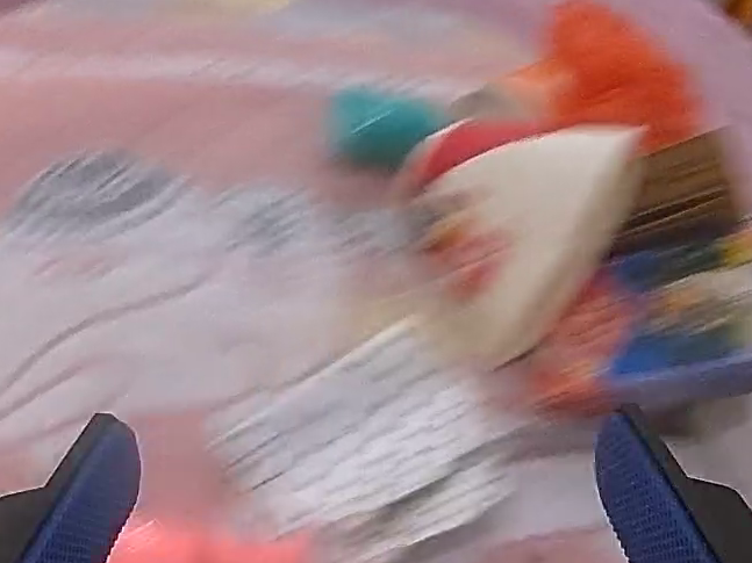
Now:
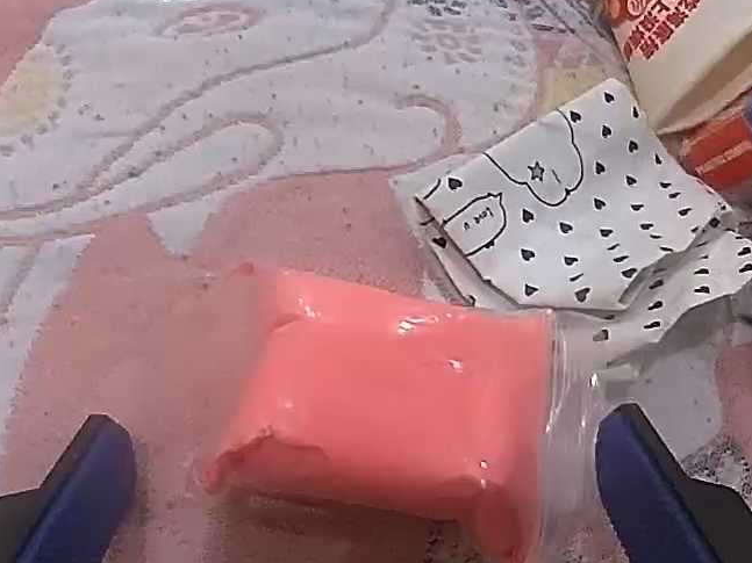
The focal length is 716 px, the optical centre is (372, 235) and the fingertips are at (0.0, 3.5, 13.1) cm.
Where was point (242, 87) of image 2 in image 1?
[99, 331]
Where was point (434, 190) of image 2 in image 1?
[238, 430]
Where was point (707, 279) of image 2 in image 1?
[450, 507]
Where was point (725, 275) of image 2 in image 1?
[466, 505]
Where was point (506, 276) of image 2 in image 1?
[281, 505]
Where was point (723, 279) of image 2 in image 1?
[464, 508]
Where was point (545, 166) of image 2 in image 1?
[330, 408]
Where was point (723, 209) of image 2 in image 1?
[483, 441]
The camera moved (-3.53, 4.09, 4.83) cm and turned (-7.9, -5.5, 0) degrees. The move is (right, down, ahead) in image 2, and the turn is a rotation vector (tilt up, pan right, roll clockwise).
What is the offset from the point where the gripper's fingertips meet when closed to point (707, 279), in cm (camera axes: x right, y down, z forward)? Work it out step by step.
Same point in image 1: (450, 507)
Lens distortion: too large to triangulate
Depth by eye ≈ 14.9 cm
Right of the camera ≈ 7.6 cm
Down from the camera ≈ 1.0 cm
From the fingertips = (right, down, depth) − fingertips = (7.6, 1.0, 14.9) − (0.0, 3.5, 13.1) = (7.6, -2.5, 1.8) cm
Is that point where the fingertips would close? no
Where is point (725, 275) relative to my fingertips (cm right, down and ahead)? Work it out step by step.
Same point in image 1: (466, 505)
Lens distortion: too large to triangulate
Depth by eye ≈ 14.7 cm
Right of the camera ≈ 8.0 cm
Down from the camera ≈ 0.9 cm
From the fingertips = (right, down, depth) − fingertips = (8.0, 0.9, 14.7) − (0.0, 3.5, 13.1) = (8.0, -2.6, 1.6) cm
Is that point where the fingertips would close? no
